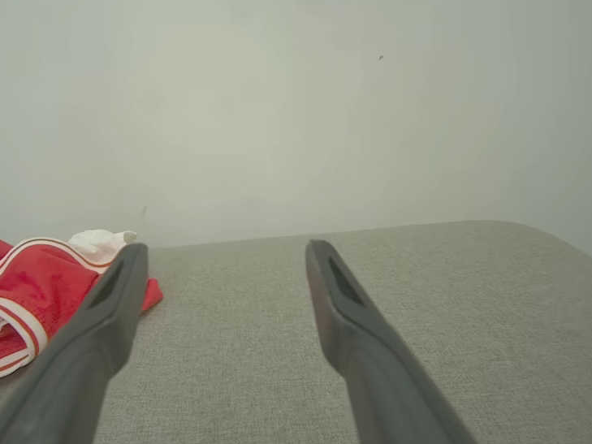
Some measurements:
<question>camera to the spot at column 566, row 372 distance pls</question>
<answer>29.9 centimetres</answer>
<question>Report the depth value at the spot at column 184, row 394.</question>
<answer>26.7 centimetres</answer>
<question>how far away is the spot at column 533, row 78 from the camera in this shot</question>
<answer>64.1 centimetres</answer>
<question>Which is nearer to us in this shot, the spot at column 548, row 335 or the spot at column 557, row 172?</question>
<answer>the spot at column 548, row 335</answer>
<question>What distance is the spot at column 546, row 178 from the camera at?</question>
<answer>71.4 centimetres</answer>
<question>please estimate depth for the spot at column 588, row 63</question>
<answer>64.3 centimetres</answer>
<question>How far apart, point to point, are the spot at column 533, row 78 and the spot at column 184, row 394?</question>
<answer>66.6 centimetres</answer>
